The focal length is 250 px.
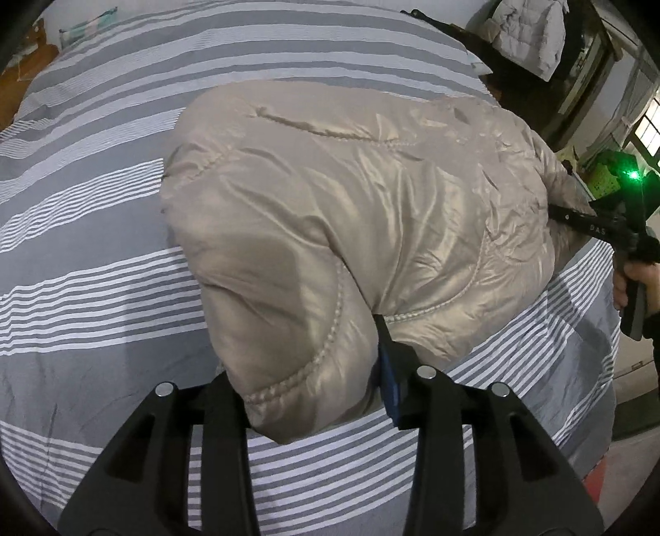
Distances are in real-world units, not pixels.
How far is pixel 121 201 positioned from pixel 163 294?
0.408 feet

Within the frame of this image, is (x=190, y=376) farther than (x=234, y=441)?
Yes

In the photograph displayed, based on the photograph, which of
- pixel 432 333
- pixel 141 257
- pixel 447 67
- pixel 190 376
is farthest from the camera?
pixel 447 67

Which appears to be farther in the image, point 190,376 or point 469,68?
point 469,68

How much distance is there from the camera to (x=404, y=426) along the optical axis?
65 millimetres

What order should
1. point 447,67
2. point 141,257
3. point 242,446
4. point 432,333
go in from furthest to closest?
point 447,67
point 141,257
point 432,333
point 242,446

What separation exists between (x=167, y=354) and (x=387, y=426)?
15.9 centimetres

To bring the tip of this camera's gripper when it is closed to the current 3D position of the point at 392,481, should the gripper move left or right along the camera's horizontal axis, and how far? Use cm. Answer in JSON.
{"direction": "right", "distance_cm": 4.4}

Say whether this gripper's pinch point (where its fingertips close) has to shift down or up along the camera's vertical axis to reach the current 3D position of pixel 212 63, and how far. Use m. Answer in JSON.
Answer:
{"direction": "up", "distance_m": 0.486}

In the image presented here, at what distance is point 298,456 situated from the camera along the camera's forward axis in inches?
5.02

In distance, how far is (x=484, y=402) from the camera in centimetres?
6.1

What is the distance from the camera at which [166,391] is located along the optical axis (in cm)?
6.2

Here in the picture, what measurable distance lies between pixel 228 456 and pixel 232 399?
0.023m

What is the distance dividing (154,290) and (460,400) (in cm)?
19.5

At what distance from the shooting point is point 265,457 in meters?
0.124

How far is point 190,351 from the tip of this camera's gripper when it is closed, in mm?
96

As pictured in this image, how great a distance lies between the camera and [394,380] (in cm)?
7.5

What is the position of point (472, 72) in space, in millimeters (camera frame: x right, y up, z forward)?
(698, 958, 837)

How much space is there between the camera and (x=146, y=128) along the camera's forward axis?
0.241 meters

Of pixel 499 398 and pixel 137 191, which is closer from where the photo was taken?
pixel 499 398

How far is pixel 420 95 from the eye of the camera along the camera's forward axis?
50.2 centimetres

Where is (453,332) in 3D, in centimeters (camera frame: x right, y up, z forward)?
(6.3, -3.4, 11.8)

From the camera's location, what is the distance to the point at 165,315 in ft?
0.492

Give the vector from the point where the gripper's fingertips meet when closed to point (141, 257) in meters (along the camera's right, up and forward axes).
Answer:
(-0.151, 0.042, 0.034)

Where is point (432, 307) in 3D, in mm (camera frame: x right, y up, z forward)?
(50, -20, 119)

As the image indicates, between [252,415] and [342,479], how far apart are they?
114 mm

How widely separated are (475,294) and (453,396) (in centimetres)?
7.8
